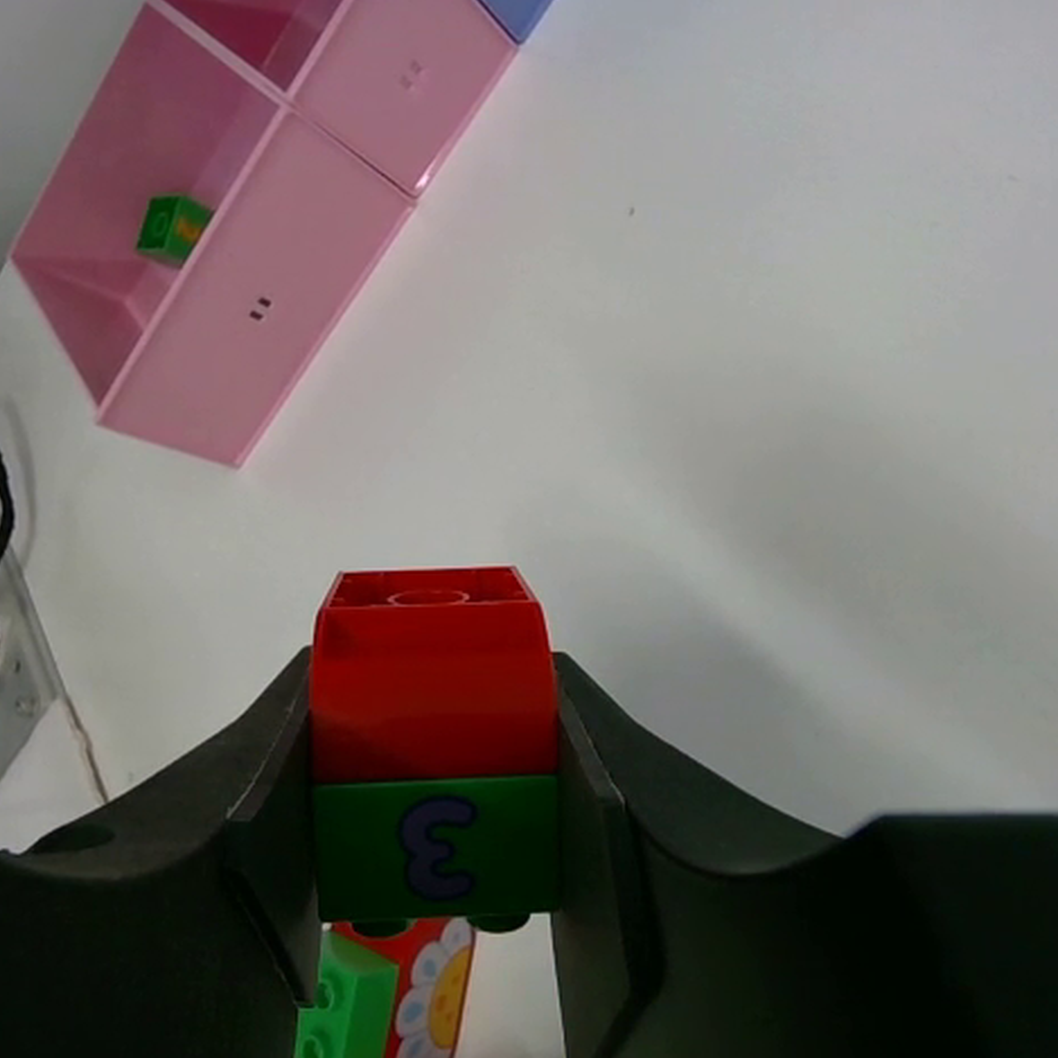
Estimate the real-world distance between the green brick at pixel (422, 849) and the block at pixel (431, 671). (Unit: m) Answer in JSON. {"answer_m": 0.022}
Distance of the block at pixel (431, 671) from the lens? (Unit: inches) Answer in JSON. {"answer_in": 4.5}
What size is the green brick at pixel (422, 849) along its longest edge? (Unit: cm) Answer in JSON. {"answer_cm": 3.0}
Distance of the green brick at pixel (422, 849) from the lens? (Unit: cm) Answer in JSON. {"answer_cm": 11.2}
